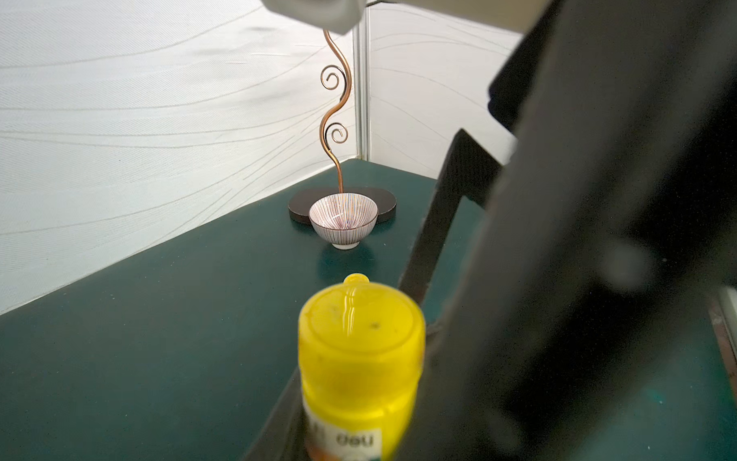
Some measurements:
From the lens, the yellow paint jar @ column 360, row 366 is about 60 mm away.
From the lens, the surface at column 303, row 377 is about 70 mm away.
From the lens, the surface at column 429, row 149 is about 701 mm away.
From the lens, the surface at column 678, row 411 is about 251 mm away.
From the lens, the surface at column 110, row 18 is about 350 mm away.
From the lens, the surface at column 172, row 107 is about 435 mm away.
